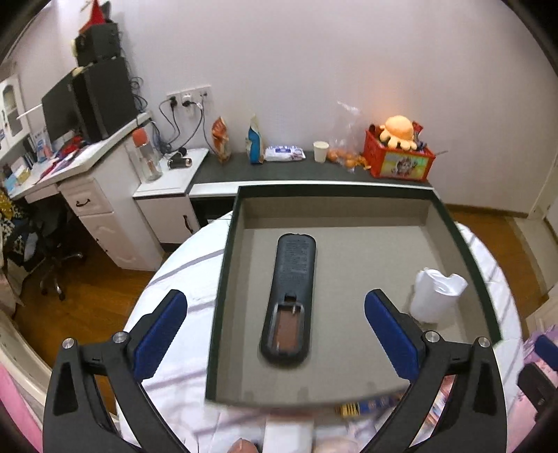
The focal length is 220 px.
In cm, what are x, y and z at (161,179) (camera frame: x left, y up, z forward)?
(53.2, 23.6, 90.5)

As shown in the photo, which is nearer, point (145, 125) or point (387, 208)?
point (387, 208)

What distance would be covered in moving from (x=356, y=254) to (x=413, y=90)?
1072mm

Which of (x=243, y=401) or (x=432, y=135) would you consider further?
(x=432, y=135)

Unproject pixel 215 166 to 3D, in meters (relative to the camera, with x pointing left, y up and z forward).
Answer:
(0.286, 0.309, 1.005)

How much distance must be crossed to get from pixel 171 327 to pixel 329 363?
0.494 ft

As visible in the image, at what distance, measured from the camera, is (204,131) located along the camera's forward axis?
1.015 m

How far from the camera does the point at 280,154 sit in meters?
0.999

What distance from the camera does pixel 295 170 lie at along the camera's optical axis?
951 millimetres

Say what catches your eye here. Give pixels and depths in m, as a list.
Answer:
- white cup (436, 296): 0.158 m
- remote (291, 296): 0.201 m
- dark tray (223, 279): 0.183 m

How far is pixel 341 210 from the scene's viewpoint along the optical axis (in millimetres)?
277

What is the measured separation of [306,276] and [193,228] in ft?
2.939

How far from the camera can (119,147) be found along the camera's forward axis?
0.717 meters

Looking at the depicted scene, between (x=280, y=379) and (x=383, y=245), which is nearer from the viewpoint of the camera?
(x=280, y=379)

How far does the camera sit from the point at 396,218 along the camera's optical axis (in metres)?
0.279

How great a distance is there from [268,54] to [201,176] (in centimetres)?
65.8

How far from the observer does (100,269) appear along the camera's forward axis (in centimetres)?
108.5

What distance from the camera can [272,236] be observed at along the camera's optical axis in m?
0.275
